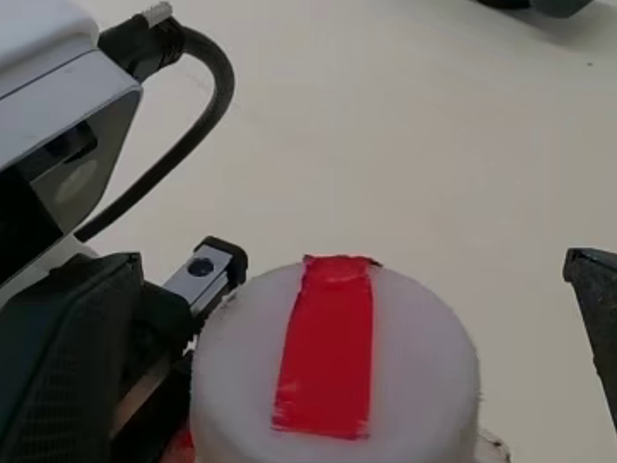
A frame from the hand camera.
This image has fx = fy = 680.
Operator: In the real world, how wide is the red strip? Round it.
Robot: 1 cm
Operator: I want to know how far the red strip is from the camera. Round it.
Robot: 9 cm
